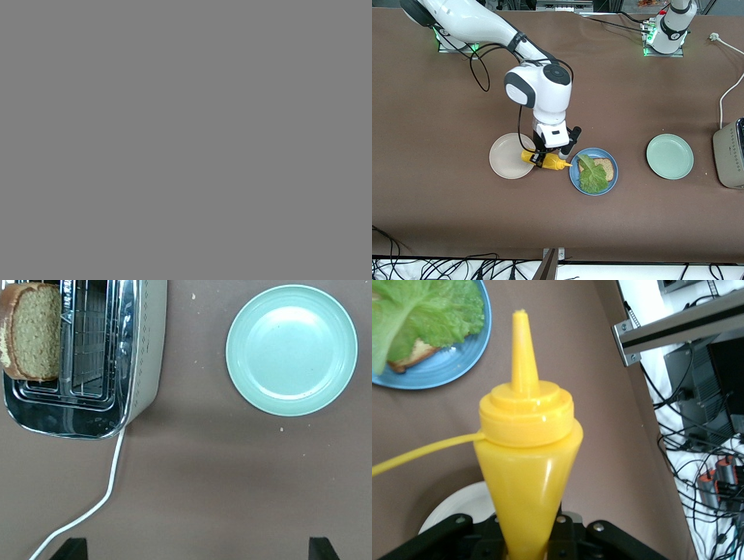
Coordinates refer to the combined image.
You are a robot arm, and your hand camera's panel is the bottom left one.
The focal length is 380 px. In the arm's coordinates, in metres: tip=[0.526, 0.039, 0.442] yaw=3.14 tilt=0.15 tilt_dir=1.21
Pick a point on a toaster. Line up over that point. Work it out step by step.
Toaster: pixel (139, 311)
Where the gripper would land: (231, 380)
Offset right in the picture ≈ -0.096 m
Offset up in the picture ≈ 0.105 m
Picture right, in the arm's axes = (cos(yaw), sin(yaw)) = (cos(3.14), sin(3.14)) = (-1.000, 0.002)
Picture up, in the arm's axes = (-sin(yaw), cos(yaw)) = (-0.002, -1.000)
Move = offset right · picture right + offset up · picture up = -0.096 · (-1.000, 0.002) + 0.105 · (-0.002, -1.000) = (0.096, -0.105) m
New position = tip + move = (0.526, 0.039) + (0.096, -0.105) = (0.622, -0.066) m
Length of the move = √(0.096² + (-0.105)²) = 0.142 m
Lined up before moving (within 0.02 m)? 0.142 ≥ 0.02, so no
